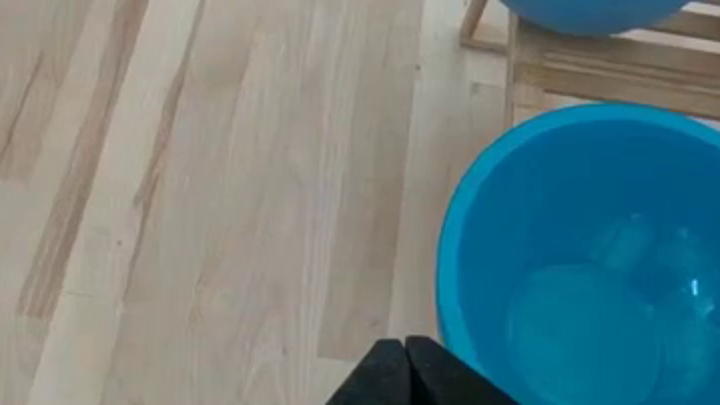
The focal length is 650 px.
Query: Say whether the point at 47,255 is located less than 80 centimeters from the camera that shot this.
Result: Yes.
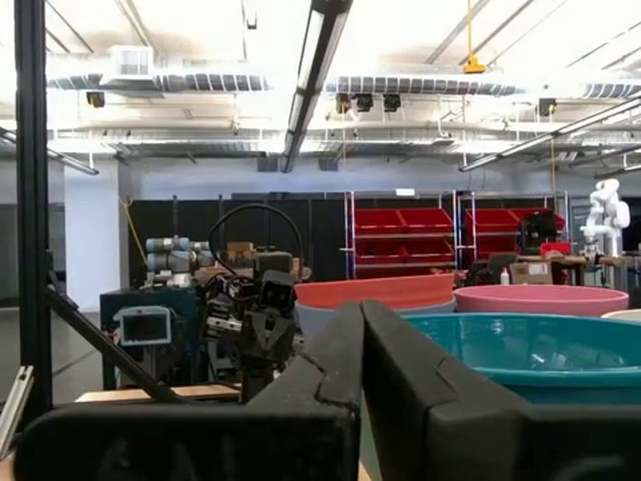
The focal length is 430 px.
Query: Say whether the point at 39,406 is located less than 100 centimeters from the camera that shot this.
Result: Yes.
